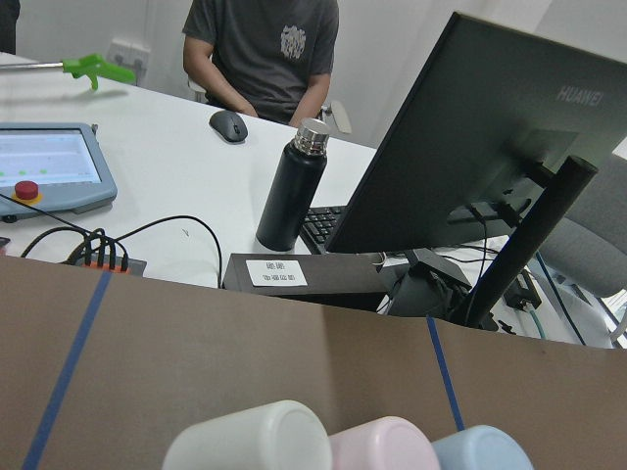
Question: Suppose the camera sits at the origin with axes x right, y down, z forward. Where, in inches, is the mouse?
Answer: (-7.6, -9.7, 39.7)

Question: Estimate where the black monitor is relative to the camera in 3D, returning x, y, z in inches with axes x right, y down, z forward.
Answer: (8.4, -5.8, 20.0)

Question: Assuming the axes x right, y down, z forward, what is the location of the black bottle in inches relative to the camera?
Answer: (-0.6, -4.3, 26.1)

